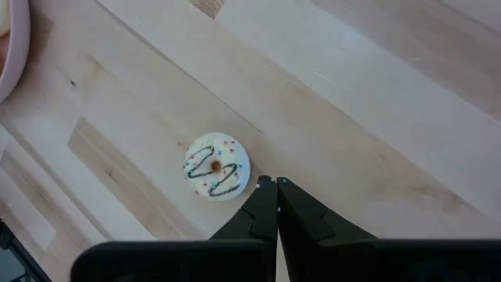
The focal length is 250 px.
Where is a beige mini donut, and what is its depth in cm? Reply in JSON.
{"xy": [216, 168], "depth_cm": 17.7}
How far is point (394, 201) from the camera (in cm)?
15.6
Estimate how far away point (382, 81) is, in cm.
15.3
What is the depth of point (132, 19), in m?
0.210
